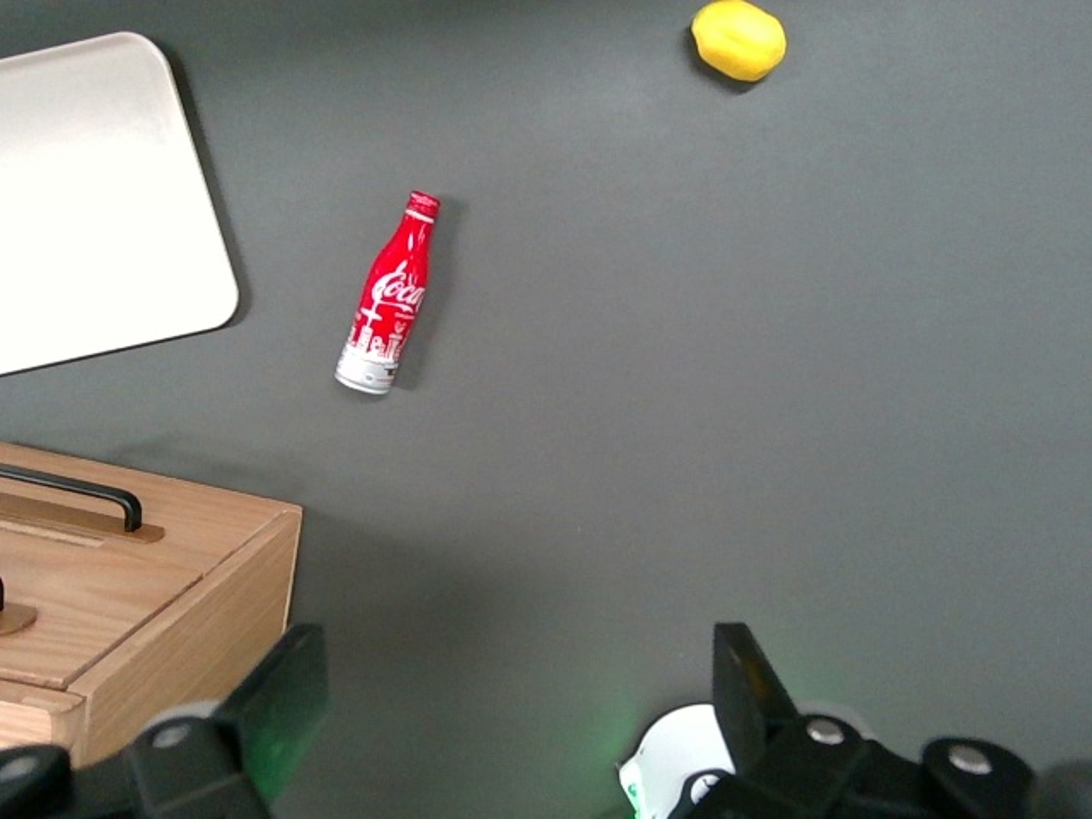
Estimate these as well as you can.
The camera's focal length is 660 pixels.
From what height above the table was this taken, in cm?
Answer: 64.9 centimetres
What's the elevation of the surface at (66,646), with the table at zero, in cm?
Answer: 27.9 centimetres
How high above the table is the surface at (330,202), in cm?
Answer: 0.0 centimetres
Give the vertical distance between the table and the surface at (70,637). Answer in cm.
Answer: 27.0 centimetres
